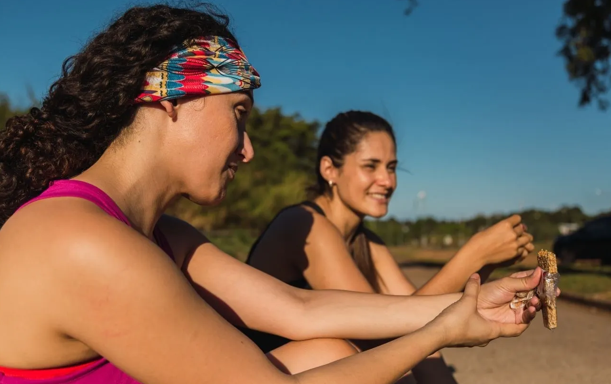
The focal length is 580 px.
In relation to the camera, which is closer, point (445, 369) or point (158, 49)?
point (158, 49)

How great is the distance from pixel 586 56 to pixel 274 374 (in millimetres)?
12697

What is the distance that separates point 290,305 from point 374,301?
0.33 m

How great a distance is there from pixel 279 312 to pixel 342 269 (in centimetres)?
76

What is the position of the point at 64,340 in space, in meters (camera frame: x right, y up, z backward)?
(-0.57, -0.35, -1.37)

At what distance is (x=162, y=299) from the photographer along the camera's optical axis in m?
1.33

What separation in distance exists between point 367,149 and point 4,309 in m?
2.60

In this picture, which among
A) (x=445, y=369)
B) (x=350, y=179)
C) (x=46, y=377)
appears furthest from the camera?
(x=350, y=179)

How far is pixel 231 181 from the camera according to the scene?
1.91 meters

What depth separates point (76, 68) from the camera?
1.74 meters

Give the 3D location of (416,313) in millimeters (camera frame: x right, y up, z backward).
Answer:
(423, -464, -2208)

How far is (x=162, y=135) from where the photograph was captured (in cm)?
168

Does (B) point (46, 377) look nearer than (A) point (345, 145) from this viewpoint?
Yes

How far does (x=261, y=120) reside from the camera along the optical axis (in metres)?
35.6

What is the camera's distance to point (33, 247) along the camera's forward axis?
1.31 metres

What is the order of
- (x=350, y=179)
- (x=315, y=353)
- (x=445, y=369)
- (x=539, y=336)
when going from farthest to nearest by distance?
(x=539, y=336), (x=350, y=179), (x=445, y=369), (x=315, y=353)

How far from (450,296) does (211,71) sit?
1255mm

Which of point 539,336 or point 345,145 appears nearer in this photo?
point 345,145

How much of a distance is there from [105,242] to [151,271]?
122 millimetres

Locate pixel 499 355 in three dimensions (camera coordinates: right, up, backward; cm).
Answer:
(196, -164, -584)

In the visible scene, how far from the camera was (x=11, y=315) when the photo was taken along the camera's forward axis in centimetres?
134

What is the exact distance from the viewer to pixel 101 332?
4.29 ft

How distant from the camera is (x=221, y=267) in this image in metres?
2.18
